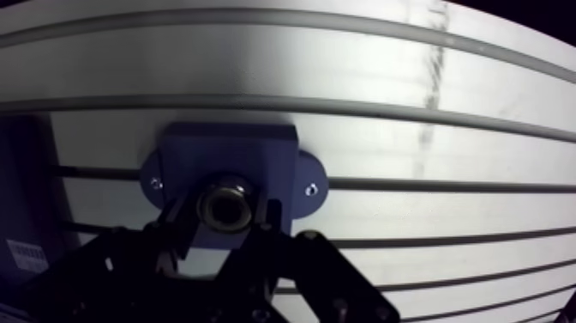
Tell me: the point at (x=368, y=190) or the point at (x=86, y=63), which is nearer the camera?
the point at (x=86, y=63)

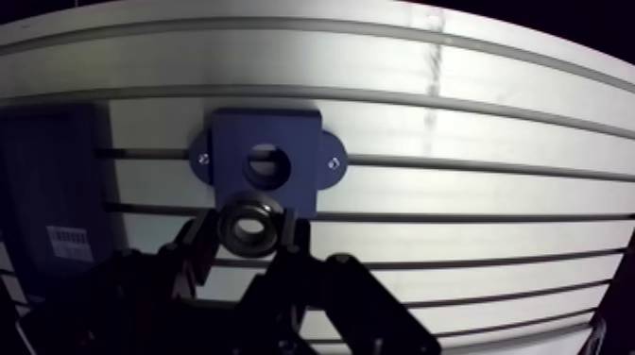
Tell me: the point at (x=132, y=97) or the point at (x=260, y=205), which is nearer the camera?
the point at (x=260, y=205)

